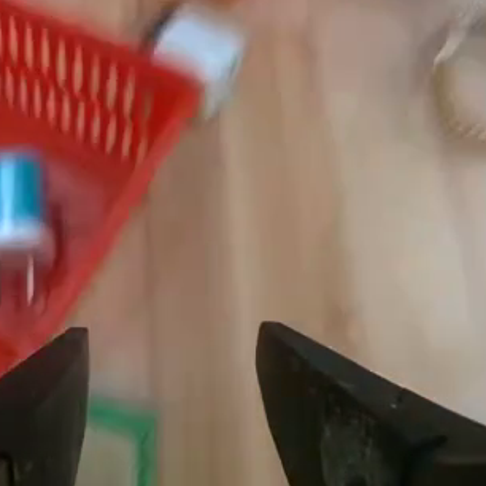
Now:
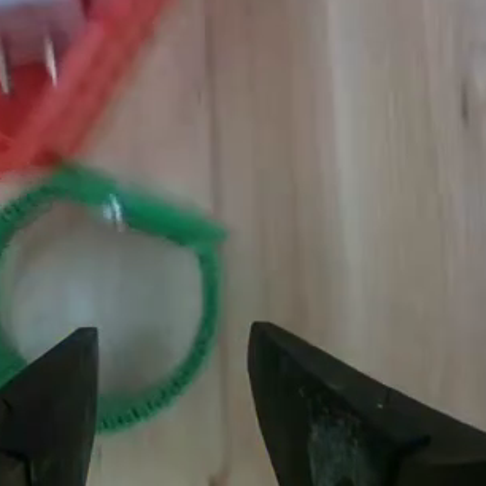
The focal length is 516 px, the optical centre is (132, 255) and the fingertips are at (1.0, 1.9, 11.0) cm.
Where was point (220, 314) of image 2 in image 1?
out of view
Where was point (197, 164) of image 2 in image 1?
[137, 362]
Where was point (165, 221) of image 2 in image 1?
[112, 411]
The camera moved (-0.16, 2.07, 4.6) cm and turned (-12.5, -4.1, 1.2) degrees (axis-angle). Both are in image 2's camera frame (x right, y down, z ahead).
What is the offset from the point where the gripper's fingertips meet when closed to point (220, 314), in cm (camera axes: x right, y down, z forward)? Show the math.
Match in image 1: out of view, so can't triangulate
Depth ~ 13.5 cm
Right of the camera = (x - centre x) * depth / focal length = (220 - 132) * 13.5 / 516 = 2.3 cm
Down from the camera = (y - centre y) * depth / focal length = (314 - 255) * 13.5 / 516 = 1.5 cm
From the fingertips = (right, down, depth) - fingertips = (2.3, 1.5, 13.5) - (1.0, 1.9, 11.0) = (1.3, -0.4, 2.5) cm
Would the fingertips close on that exact spot? no
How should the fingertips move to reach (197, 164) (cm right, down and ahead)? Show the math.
Match in image 1: (137, 362)
Lens distortion: small
Corrected for the turn = (137, 362) rotated by (12.5, 4.1, -1.2) degrees = (175, 248)
Shift in y = 248 - 164 = 84 px
Pixels from centre = 248 - 255 = -7 px
Depth = (focal length * move down - pixels from centre * move ahead) / shift = (516 * 2.07 - (-7) * 4.6) / 84 = (1068.12 - (-32.2)) / 84 = 1100.32 / 84 = 13.1 cm
Right of the camera = (x - centre x) * depth / focal length = (197 - 132) * 13.1 / 516 = 1.7 cm
Down from the camera = (y - centre y) * depth / focal length = (164 - 255) * 13.1 / 516 = -2.3 cm
From the fingertips = (right, down, depth) - fingertips = (1.7, -2.3, 13.1) - (1.0, 1.9, 11.0) = (0.7, -4.2, 2.1) cm
Would the fingertips close on that exact spot? no
